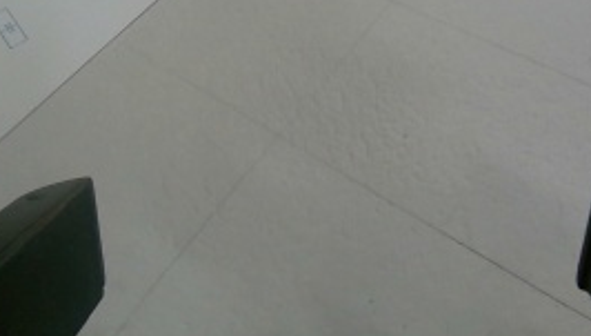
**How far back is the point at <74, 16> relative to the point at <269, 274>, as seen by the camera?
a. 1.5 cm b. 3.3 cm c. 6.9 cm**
c.

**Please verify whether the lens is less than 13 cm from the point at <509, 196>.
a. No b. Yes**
a.

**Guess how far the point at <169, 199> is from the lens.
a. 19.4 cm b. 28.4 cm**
a.

